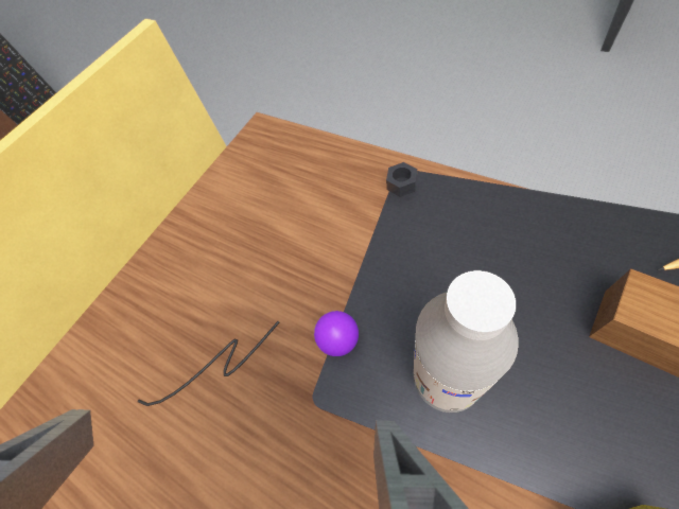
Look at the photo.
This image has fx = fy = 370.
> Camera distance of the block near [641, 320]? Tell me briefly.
I'd say 27.4 cm.
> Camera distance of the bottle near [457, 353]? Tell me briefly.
I'd say 19.1 cm.
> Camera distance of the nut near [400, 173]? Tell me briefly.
I'd say 42.7 cm.
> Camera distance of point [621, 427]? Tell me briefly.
I'd say 28.2 cm.
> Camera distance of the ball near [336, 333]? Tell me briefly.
I'd say 31.3 cm.
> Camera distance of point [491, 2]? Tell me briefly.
I'd say 195.7 cm.
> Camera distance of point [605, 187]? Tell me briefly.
Its depth is about 131.5 cm.
